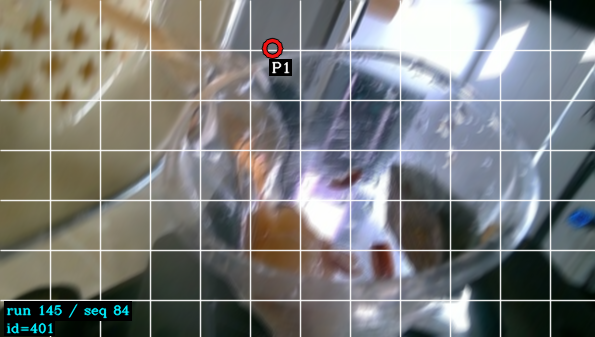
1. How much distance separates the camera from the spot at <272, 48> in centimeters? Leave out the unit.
154
